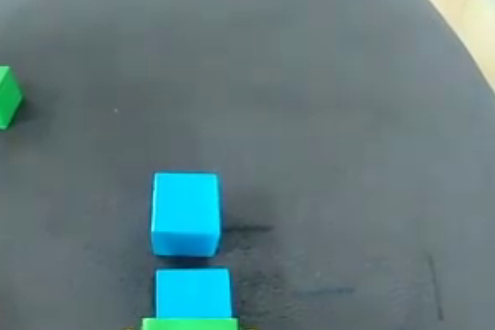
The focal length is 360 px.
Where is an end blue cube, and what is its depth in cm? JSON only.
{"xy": [186, 225], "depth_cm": 15.3}
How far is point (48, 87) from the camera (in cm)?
22.4
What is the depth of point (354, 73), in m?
0.25
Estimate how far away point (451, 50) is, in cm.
29.1
